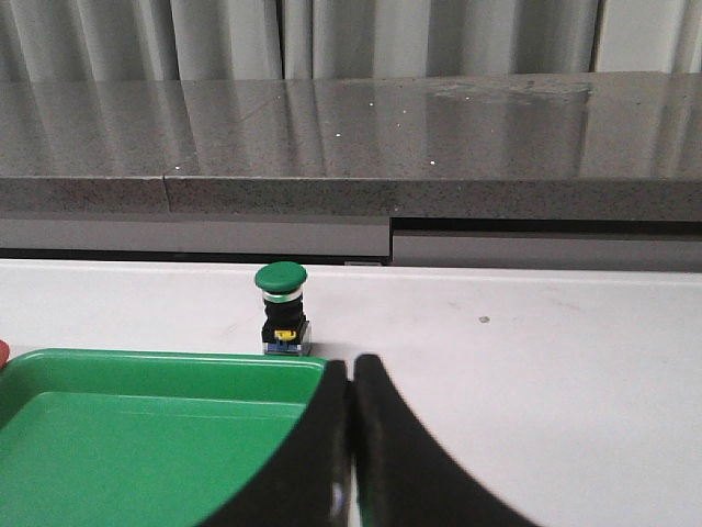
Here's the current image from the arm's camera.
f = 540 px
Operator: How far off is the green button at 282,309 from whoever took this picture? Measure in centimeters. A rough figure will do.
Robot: 39 centimeters
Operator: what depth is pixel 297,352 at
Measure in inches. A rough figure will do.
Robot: 16 inches
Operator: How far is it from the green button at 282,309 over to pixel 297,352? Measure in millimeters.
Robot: 38 millimeters
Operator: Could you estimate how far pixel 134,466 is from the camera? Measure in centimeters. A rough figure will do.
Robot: 33 centimeters
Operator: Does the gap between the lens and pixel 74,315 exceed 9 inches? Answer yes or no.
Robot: Yes
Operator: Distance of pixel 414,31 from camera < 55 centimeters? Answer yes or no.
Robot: No
